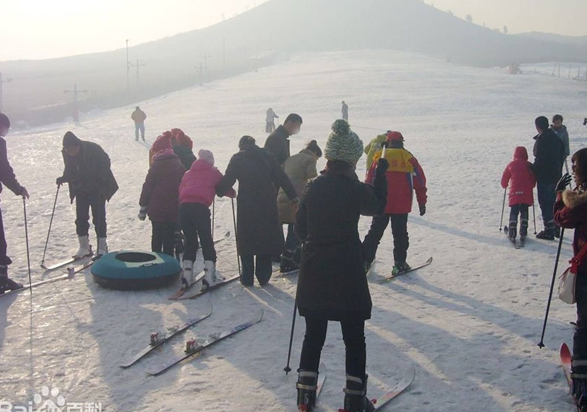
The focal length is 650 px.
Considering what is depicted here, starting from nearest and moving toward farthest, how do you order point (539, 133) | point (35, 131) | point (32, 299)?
point (32, 299), point (539, 133), point (35, 131)

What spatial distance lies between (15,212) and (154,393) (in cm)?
911

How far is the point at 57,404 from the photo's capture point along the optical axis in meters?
4.65

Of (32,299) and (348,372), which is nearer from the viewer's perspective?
(348,372)

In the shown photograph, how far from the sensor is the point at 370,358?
5.29 m

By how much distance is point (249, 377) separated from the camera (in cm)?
499

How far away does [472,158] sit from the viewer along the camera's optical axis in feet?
56.9

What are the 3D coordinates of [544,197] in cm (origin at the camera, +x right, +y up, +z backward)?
(365, 12, -928)

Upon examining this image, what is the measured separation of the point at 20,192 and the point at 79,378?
3.10m

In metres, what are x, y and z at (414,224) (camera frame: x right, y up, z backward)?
(2.03, -0.31, -10.82)

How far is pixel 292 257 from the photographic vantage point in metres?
8.23

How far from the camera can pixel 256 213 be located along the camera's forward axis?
738 cm

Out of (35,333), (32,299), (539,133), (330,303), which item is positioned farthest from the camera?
(539,133)

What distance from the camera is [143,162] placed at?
19.9m

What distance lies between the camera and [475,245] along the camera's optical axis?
918cm

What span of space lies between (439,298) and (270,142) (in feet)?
9.54

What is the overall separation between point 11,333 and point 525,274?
556 cm

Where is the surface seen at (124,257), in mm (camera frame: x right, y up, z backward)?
(-2033, -621, -7910)

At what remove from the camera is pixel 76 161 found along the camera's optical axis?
29.0 feet

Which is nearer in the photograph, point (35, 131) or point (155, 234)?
point (155, 234)

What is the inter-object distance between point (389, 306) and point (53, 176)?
13.1 m

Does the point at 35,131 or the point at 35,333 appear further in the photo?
the point at 35,131

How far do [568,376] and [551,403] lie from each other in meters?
0.38
